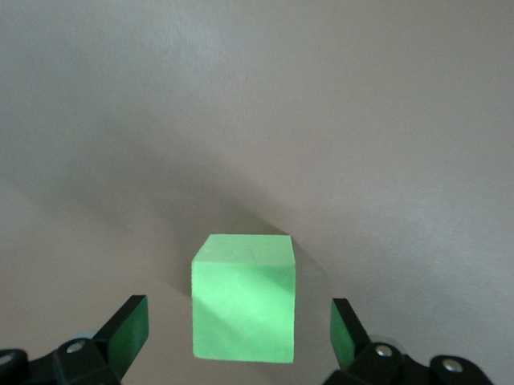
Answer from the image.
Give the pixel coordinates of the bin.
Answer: Not in view.
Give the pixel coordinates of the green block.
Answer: column 243, row 298
